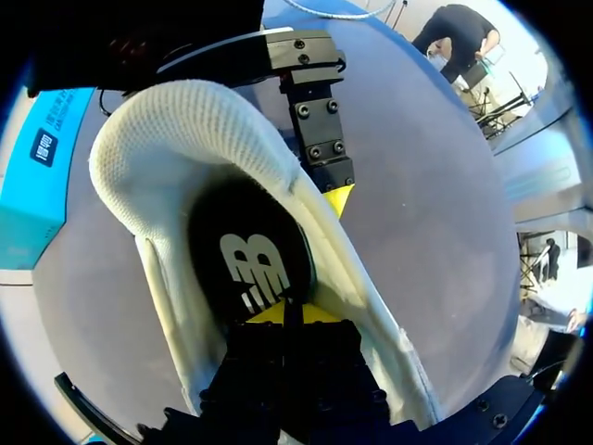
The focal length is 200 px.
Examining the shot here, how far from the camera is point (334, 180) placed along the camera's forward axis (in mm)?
87

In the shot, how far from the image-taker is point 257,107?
15.5 cm

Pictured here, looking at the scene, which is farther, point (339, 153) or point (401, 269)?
point (401, 269)

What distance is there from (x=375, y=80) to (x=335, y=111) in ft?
0.57

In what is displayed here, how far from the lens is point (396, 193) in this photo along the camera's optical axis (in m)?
0.15

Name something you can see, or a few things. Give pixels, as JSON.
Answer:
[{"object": "black insole", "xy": [243, 245]}]

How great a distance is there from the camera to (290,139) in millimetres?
152

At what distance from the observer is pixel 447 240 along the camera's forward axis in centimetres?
15.0

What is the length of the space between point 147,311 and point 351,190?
0.20 metres

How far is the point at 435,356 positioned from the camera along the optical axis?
0.13 m

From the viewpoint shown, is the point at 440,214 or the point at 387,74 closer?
the point at 440,214

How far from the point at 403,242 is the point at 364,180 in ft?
0.20

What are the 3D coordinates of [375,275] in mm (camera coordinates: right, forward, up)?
(64, 142, -38)

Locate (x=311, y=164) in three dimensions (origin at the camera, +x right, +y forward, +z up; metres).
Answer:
(0.008, 0.084, 0.028)

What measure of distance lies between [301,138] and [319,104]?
1.8 cm

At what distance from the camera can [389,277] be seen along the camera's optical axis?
14.2cm

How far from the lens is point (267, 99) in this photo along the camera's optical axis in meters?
0.16

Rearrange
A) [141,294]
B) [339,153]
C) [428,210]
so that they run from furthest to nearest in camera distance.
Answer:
1. [428,210]
2. [141,294]
3. [339,153]
